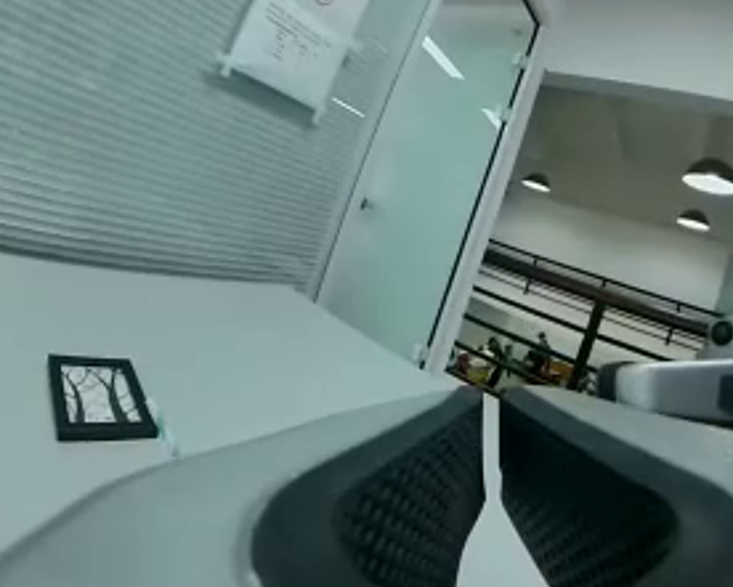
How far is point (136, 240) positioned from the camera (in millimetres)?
928

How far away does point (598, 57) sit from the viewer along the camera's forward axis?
65.90 inches

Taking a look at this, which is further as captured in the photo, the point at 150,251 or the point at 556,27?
the point at 556,27

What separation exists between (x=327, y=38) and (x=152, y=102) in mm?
486

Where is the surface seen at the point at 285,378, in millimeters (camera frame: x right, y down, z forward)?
(-137, 143, 711)

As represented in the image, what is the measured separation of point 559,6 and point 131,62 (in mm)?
2141

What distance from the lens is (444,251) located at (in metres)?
2.03

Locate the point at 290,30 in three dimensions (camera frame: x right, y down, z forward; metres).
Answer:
(-0.228, -0.646, 0.905)

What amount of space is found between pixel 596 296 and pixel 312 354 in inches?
63.27

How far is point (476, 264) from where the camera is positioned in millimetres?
2159

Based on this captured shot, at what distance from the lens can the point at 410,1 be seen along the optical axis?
110.2 cm

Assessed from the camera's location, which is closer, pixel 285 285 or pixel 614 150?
pixel 285 285

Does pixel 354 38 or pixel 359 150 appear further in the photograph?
pixel 359 150

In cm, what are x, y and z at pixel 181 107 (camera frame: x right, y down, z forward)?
(-43.8, -39.4, 85.7)

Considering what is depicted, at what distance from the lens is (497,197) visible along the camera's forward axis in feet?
6.77

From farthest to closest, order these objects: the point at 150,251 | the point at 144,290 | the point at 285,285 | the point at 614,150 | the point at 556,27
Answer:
the point at 614,150 → the point at 556,27 → the point at 285,285 → the point at 150,251 → the point at 144,290

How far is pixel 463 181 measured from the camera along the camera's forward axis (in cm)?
190.6

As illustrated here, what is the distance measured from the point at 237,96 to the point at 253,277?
0.51m

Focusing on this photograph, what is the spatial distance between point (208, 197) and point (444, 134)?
1.08 m

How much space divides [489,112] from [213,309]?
63.98 inches

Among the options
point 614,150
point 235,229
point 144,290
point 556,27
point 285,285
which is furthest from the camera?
point 614,150

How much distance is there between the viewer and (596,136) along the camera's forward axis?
13.523 feet

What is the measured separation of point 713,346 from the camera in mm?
201
